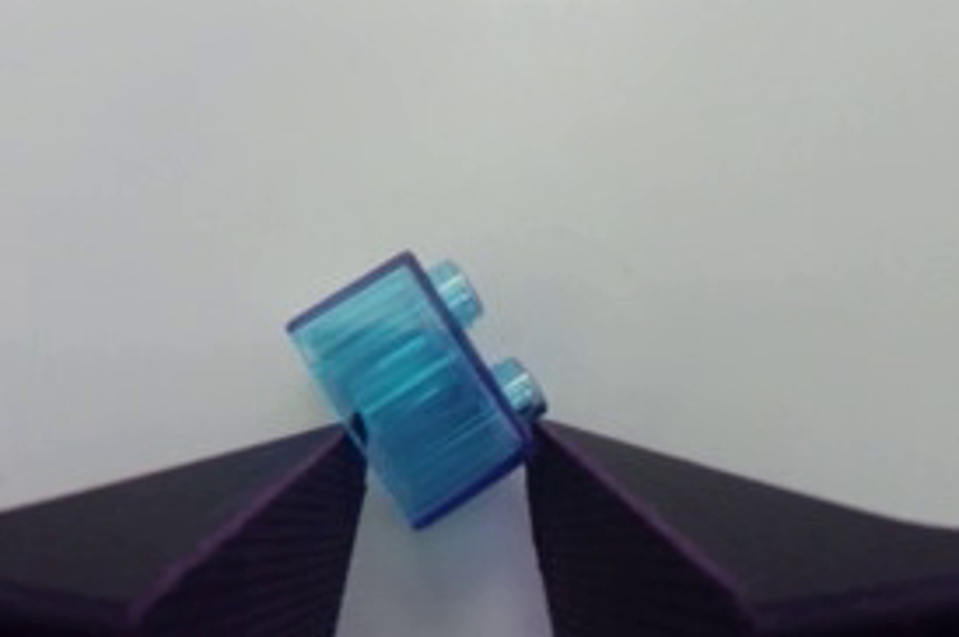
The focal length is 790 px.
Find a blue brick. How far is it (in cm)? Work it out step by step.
Location: (400, 386)
Edge pixels: (359, 281), (480, 487)
Apparent size = sqrt((480 - 359)**2 + (487 - 281)**2) = 239 px
Physical size ~ 3.2 cm
Distance = focal length * physical size / apparent size = 790 * 3.2 / 239 = 10.6 cm
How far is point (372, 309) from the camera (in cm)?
10.6
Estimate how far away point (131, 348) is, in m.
0.14
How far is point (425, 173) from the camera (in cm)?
13.4
